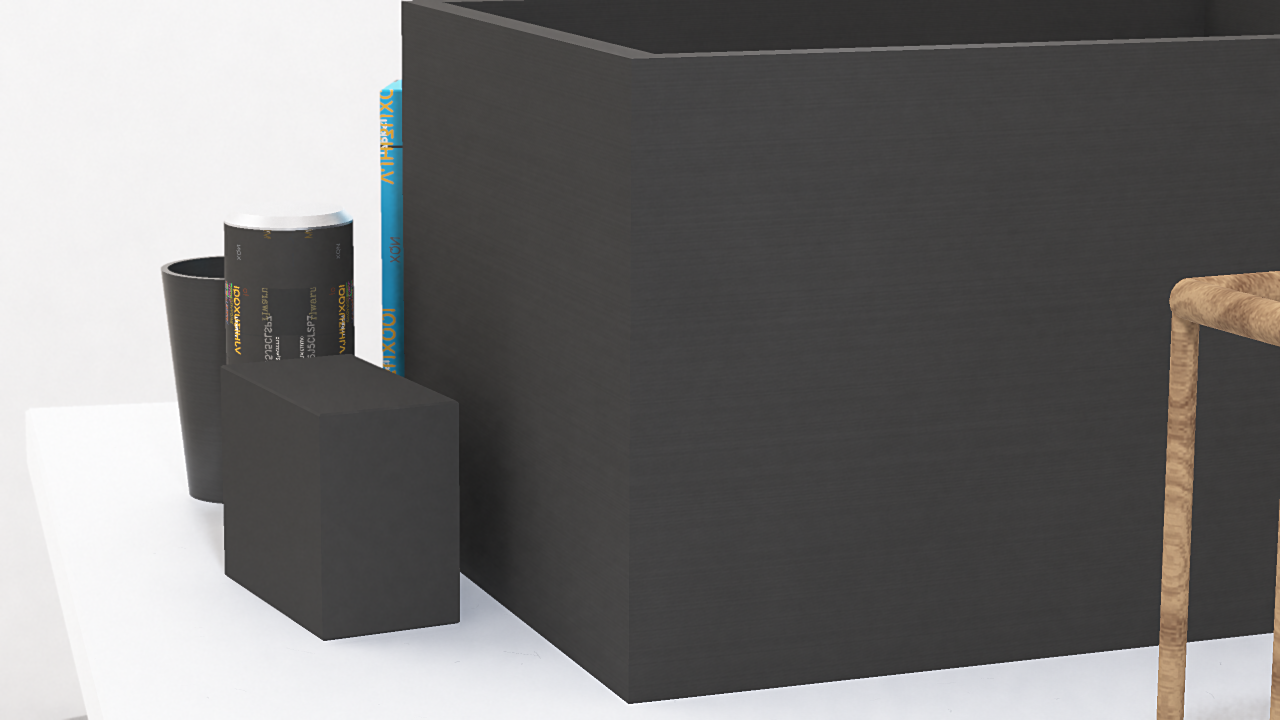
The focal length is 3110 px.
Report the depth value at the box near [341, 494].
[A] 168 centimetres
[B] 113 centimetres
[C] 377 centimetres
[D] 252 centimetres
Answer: B
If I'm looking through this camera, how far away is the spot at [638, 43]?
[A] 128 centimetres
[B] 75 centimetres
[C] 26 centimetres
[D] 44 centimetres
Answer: A
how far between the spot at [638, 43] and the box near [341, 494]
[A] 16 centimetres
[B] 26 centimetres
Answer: B
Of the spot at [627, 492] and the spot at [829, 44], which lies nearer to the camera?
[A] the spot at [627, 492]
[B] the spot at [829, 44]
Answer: A
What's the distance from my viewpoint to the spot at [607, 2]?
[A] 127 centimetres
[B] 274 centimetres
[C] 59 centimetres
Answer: A
